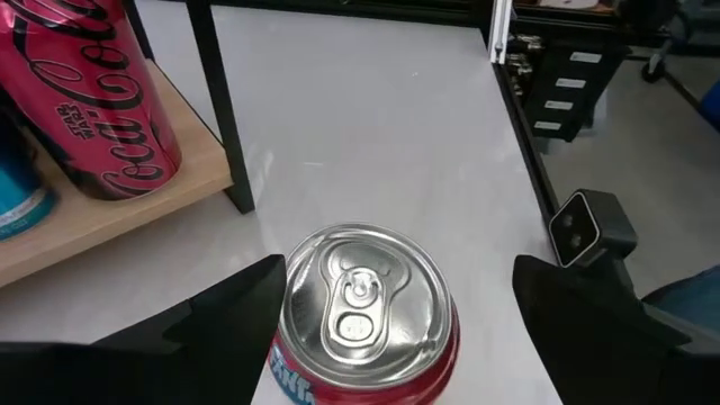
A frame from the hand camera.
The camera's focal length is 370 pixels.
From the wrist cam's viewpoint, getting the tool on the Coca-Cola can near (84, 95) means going up.
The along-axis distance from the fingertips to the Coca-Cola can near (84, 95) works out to 3.3 inches.
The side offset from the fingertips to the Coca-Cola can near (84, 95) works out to 5.7 inches to the left.
